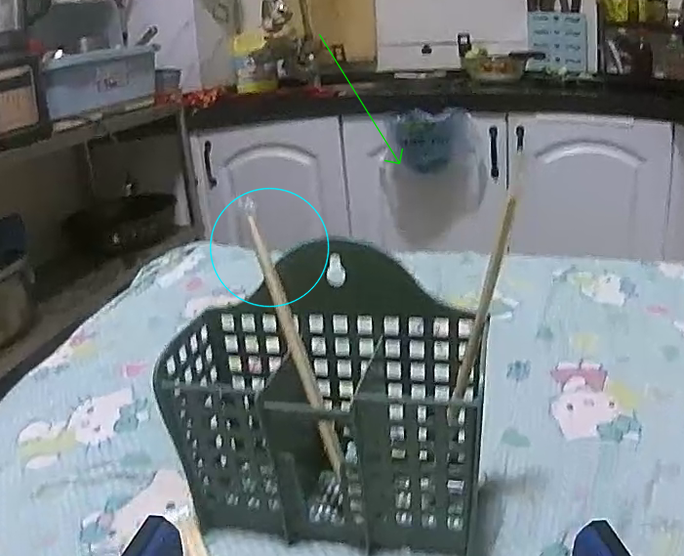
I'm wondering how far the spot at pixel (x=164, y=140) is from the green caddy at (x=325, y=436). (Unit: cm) 145.1 centimetres
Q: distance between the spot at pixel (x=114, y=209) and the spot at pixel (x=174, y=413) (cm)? 137.8 centimetres
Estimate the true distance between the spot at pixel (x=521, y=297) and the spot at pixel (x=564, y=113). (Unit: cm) 88.7 centimetres
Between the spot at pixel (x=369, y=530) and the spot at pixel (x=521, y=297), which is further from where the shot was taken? the spot at pixel (x=521, y=297)
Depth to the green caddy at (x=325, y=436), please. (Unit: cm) 30.3 centimetres
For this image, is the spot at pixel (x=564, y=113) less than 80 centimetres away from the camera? no
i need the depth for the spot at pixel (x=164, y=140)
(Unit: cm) 158.9 centimetres
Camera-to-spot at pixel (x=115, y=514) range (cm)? 36.1 centimetres
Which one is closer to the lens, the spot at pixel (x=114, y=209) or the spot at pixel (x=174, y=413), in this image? the spot at pixel (x=174, y=413)
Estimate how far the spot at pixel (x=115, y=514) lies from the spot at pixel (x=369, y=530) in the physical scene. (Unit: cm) 17.7 centimetres
